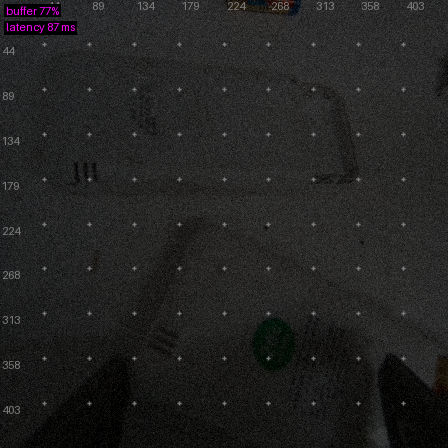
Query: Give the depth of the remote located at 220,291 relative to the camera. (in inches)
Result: approximately 3.8 in
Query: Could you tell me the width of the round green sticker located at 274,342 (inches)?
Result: approximately 0.6 in
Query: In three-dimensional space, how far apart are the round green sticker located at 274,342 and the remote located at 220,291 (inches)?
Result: approximately 0.9 in
